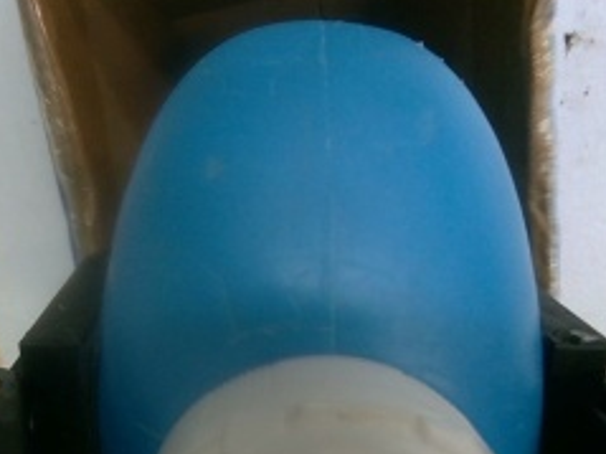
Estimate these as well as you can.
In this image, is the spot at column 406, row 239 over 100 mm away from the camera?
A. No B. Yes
A.
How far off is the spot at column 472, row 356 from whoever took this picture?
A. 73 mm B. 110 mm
A.
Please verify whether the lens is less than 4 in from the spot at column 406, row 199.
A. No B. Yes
B.
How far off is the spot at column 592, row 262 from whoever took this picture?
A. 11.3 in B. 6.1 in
A.
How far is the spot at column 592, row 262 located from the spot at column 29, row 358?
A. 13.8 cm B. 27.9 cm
B.
